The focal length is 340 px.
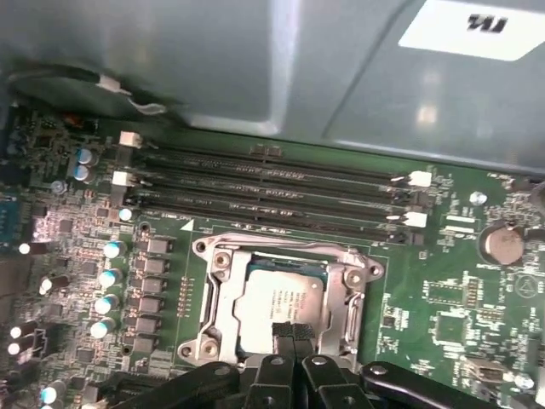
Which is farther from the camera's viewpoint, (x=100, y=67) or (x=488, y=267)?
(x=488, y=267)

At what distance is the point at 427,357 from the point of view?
0.183 metres

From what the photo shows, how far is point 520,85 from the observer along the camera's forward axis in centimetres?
9.7

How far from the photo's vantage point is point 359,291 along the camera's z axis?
179 mm

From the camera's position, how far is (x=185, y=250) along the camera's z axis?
184 millimetres

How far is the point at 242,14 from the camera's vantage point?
0.087 metres

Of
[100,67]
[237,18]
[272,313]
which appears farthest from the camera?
[272,313]

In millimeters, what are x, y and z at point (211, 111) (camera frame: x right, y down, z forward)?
(-31, -50, 173)

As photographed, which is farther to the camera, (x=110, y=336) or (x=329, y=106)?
(x=110, y=336)

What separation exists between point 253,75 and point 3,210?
6.17 inches

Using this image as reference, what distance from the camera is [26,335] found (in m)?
0.173

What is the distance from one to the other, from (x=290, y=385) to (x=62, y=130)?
0.594ft

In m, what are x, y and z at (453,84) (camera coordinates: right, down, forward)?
(0.056, -0.038, 0.102)

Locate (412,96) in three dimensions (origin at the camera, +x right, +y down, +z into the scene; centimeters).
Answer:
(4.8, -3.9, 11.5)

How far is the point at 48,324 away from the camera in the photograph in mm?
178

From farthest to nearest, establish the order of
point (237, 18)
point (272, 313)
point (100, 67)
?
point (272, 313)
point (100, 67)
point (237, 18)

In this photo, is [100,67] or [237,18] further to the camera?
[100,67]

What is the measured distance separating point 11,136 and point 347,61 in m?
0.183

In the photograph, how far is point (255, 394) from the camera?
0.088 metres

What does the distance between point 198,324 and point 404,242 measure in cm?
12.0

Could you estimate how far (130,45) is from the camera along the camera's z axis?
0.112 m

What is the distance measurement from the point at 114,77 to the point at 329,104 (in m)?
0.091

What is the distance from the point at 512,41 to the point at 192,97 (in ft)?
0.401
